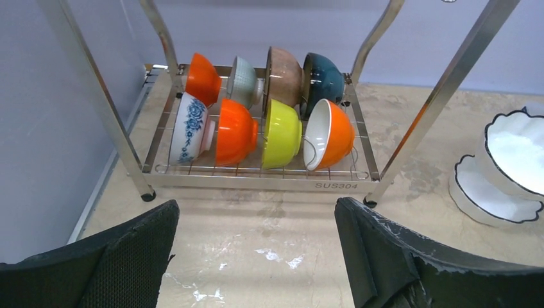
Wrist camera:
Taking its longest dimension, the orange bowl at column 238, row 126 measures about 92 millimetres.
The distance from the orange bowl at column 238, row 126 to the white scalloped bowl at column 510, row 145 is 421 millimetres.
